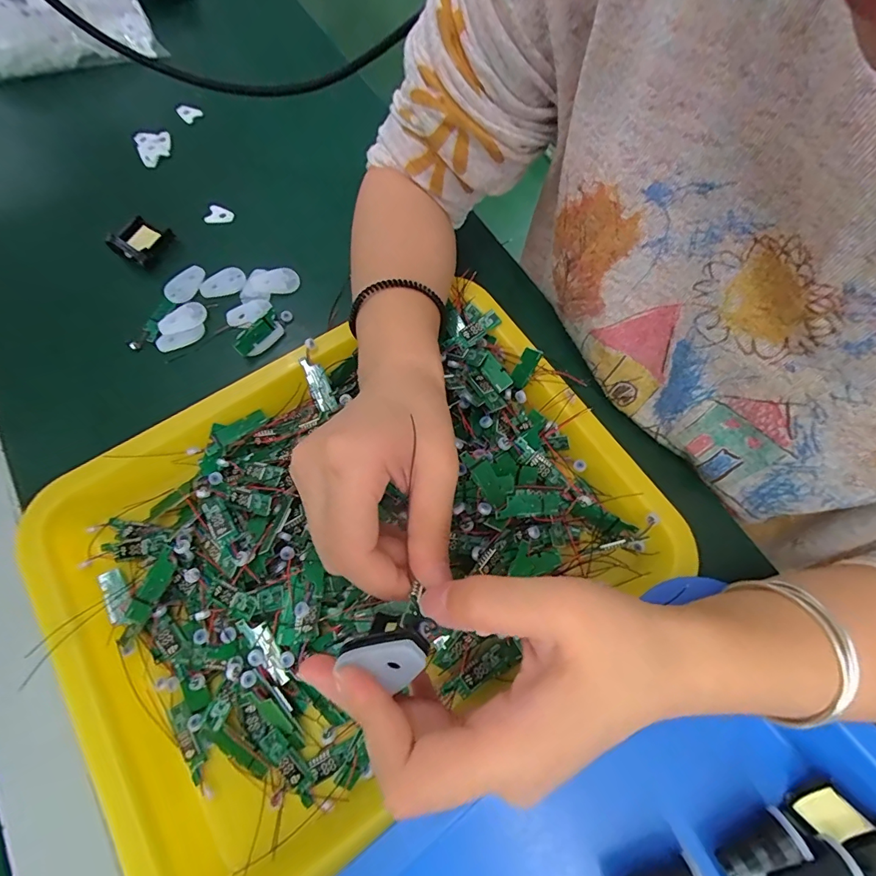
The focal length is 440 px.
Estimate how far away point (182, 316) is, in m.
0.331
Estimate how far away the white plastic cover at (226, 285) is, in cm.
34.9
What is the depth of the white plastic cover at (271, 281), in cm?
35.0
